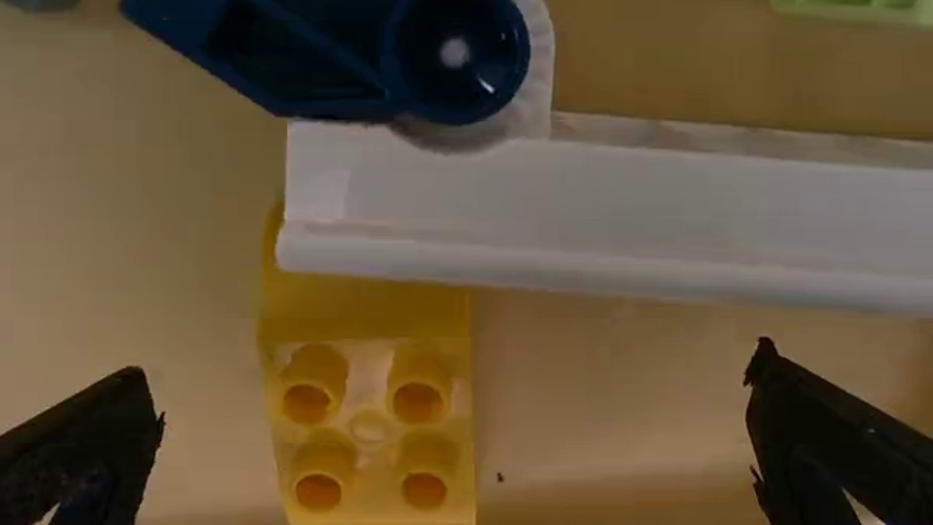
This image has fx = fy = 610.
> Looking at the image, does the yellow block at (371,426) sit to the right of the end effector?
no
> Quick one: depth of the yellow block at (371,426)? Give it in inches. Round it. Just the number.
4
